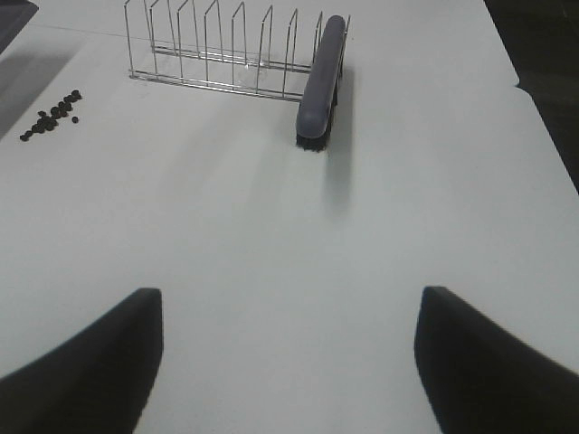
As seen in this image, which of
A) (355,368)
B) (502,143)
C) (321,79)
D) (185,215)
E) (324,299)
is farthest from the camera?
(502,143)

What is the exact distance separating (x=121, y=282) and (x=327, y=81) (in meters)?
0.32

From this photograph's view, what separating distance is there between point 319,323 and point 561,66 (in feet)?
8.41

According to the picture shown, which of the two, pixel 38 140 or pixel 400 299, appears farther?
pixel 38 140

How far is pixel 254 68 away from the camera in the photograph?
27.85 inches

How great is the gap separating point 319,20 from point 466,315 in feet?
2.40

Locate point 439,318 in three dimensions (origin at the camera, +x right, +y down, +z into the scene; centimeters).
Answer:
(3.5, 2.7, 10.7)

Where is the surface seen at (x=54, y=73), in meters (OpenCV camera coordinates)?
(-0.332, -0.181, 0.646)

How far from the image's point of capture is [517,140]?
0.62 metres

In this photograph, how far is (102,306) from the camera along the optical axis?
39.1 centimetres

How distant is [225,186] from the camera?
0.51 meters

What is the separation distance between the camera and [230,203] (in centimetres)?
49.2

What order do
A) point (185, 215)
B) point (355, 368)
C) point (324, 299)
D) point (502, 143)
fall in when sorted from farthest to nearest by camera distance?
point (502, 143) → point (185, 215) → point (324, 299) → point (355, 368)

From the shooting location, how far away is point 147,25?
0.72m

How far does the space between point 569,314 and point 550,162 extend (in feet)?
0.79

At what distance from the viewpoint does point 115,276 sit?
41.4 cm

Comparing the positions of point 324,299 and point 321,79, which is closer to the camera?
point 324,299

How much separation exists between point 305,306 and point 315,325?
0.79 inches

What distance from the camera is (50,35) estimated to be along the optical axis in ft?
2.37

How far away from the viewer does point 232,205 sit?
0.49 m

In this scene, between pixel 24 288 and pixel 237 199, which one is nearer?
pixel 24 288

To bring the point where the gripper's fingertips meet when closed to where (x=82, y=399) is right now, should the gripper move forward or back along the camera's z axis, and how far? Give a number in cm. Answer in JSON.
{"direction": "back", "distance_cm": 4.6}

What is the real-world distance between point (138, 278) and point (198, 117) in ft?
0.87

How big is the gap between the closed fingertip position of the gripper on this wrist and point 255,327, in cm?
28.1

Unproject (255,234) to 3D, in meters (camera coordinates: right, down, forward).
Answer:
(-0.035, 0.034, 0.463)

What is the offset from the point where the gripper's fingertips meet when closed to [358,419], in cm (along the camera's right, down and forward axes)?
(5.1, 13.2, 22.1)

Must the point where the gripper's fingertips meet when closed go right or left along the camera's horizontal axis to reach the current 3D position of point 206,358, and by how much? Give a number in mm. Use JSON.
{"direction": "left", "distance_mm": 67}
